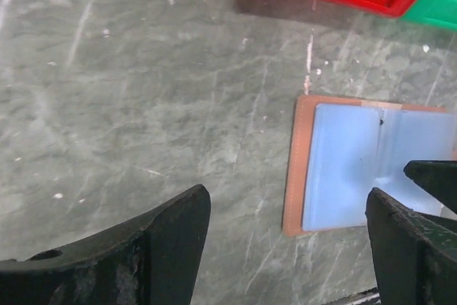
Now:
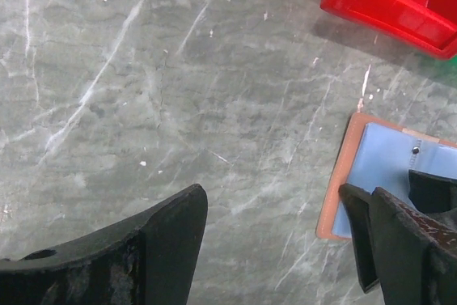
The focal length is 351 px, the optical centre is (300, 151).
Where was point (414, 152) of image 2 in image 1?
[379, 124]
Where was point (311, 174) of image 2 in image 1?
[262, 169]
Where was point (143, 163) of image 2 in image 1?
[58, 195]
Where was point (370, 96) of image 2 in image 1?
[318, 71]
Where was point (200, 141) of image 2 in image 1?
[122, 159]
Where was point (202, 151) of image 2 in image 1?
[128, 169]
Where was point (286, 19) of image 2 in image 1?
[199, 0]
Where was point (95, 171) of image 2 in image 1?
[0, 216]
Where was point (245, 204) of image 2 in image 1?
hidden
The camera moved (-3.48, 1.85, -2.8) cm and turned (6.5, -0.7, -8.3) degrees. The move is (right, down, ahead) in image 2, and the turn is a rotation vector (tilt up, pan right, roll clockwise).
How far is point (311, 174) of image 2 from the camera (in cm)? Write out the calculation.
Match in image 1: (262, 169)
Lens distortion: small
Corrected for the turn = (262, 169) rotated by (-6.5, 0.7, 8.3) degrees = (261, 204)
Disparity in x = 261 − 311 = -50 px
Pixels from centre = 261 − 300 = -39 px
Depth = (focal length × move right − pixels from centre × move ahead) / disparity = (351 × (-3.48) − (-39) × (-2.8)) / (-50) = (-1221.48 − 109.2) / (-50) = -1330.68 / (-50) = 26.6 cm
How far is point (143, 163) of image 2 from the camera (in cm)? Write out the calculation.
Match in image 1: (58, 195)
Lens distortion: small
Corrected for the turn = (58, 195) rotated by (-6.5, 0.7, 8.3) degrees = (54, 200)
Disparity in x = 54 − 143 = -89 px
Pixels from centre = 54 − 300 = -246 px
Depth = (focal length × move right − pixels from centre × move ahead) / disparity = (351 × (-3.48) − (-246) × (-2.8)) / (-89) = (-1221.48 − 688.8) / (-89) = -1910.28 / (-89) = 21.5 cm
